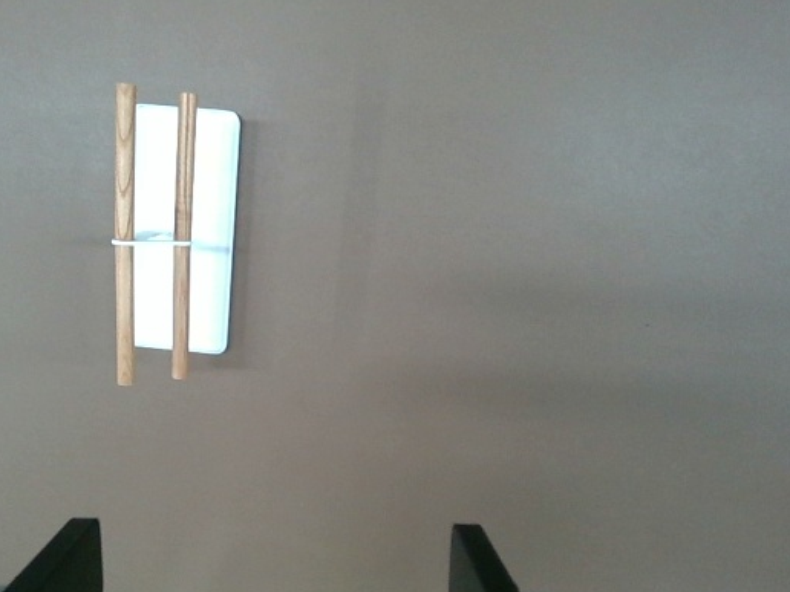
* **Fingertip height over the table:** 17.6 inches.
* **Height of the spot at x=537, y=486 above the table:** 0.0 inches.
